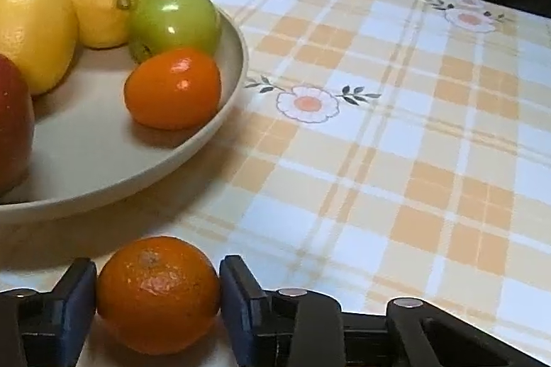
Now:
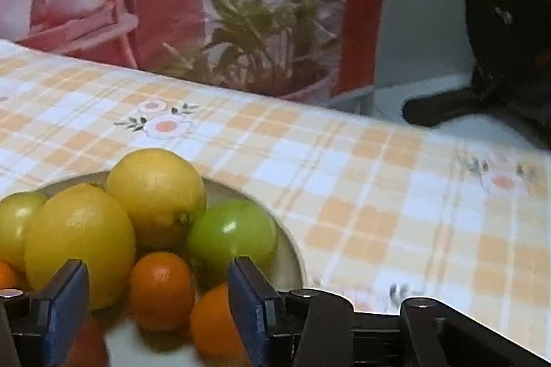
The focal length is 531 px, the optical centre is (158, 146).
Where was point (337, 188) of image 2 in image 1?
[294, 9]
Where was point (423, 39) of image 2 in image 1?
out of view
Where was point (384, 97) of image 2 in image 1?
hidden
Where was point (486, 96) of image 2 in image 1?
hidden
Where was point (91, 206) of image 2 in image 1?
out of view
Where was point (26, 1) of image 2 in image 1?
out of view
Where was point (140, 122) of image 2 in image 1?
out of view
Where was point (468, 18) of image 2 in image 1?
out of view
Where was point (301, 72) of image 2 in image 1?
out of view
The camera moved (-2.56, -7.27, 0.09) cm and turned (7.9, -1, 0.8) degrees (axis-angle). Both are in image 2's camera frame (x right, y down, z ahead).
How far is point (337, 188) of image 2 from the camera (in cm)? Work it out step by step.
Same point in image 1: (294, 9)
Lens distortion: too large to triangulate
Depth by eye ≈ 34.0 cm
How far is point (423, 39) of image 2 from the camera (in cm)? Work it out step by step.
Same point in image 1: out of view, so can't triangulate
Depth by eye ≈ 136.1 cm
